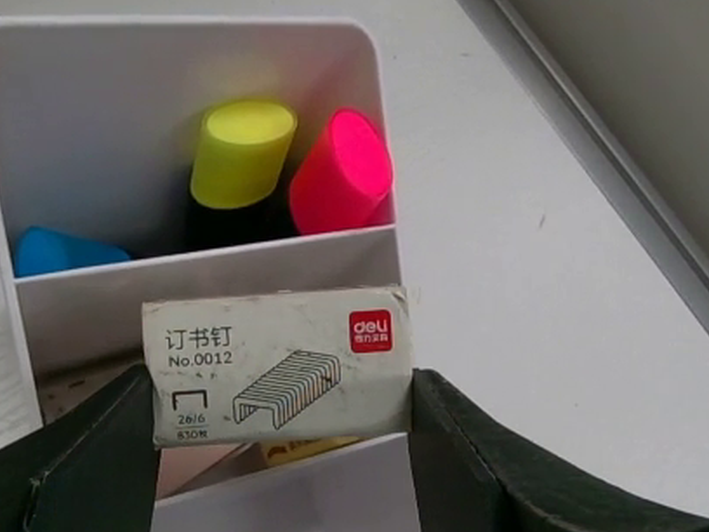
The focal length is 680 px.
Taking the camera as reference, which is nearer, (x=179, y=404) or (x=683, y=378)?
(x=179, y=404)

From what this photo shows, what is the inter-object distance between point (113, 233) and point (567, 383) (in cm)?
22.0

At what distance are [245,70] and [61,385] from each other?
0.332ft

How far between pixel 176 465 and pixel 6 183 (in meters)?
0.082

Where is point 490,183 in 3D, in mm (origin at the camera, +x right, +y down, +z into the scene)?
(70, -42, 359)

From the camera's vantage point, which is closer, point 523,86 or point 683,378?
point 683,378

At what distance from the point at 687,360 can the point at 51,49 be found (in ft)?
1.105

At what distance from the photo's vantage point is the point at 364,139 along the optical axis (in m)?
0.171

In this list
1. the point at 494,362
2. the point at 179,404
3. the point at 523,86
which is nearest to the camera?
the point at 179,404

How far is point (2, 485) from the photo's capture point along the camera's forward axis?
0.261 ft

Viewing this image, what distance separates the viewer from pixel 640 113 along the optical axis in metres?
0.432

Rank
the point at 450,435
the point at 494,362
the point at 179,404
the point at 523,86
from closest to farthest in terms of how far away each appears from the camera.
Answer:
the point at 450,435
the point at 179,404
the point at 494,362
the point at 523,86

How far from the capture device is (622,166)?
427 millimetres

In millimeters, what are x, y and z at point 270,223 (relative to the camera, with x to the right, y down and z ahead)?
(-26, -13, 210)

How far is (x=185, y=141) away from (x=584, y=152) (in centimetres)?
29.1

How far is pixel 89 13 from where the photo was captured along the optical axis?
30.6 centimetres

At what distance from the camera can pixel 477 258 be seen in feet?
1.100

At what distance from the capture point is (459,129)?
365 mm

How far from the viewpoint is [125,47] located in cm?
15.1

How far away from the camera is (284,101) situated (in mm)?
188

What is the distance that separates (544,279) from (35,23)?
269 mm

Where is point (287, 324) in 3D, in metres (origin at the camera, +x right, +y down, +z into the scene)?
(-0.013, 0.012, 0.135)

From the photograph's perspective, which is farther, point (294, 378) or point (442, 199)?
point (442, 199)
